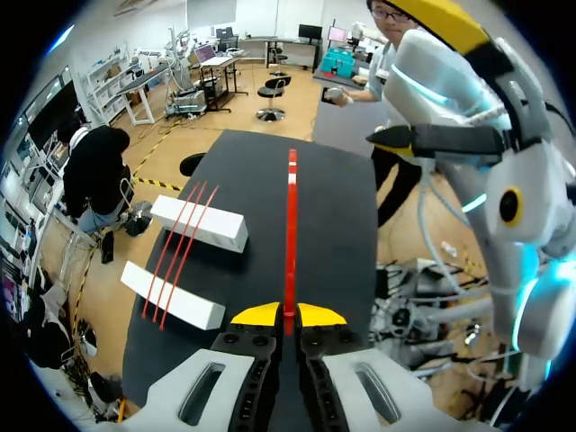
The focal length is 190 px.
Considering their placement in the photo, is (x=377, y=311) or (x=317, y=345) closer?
(x=317, y=345)

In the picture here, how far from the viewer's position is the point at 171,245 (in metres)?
0.502

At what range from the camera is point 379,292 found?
111.6cm

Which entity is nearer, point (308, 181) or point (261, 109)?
point (308, 181)

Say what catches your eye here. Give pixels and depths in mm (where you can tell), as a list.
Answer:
- black mat (333, 226): 586 mm
- red tape (290, 234)

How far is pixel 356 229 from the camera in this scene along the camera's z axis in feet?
1.932

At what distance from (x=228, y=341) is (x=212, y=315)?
36.0cm

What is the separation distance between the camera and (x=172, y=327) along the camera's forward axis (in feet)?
1.279

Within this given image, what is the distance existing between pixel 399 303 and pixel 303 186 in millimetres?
999

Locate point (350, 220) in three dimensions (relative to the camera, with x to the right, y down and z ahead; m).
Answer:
(0.190, -0.008, 0.603)

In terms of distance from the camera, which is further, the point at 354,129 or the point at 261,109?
the point at 261,109

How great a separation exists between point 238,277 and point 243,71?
4377 millimetres

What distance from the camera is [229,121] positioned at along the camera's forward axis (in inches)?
81.12

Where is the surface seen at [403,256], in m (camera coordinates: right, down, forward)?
(0.946, 0.284, 1.410)

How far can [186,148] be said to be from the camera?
1785 mm

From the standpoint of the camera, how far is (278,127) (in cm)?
206.3

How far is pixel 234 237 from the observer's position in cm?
42.3

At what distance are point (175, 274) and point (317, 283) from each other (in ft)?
1.336
